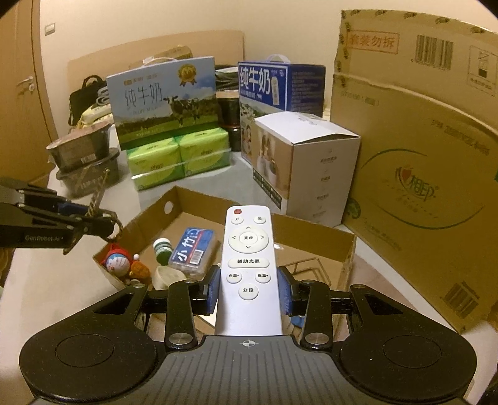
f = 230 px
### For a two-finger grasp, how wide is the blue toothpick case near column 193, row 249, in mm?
~57 millimeters

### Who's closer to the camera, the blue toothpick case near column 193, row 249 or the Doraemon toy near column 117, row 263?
The Doraemon toy

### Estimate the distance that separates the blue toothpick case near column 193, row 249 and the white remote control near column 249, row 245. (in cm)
~21 centimeters

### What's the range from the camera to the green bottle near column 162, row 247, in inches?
~14 inches

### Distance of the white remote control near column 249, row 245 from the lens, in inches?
~6 inches

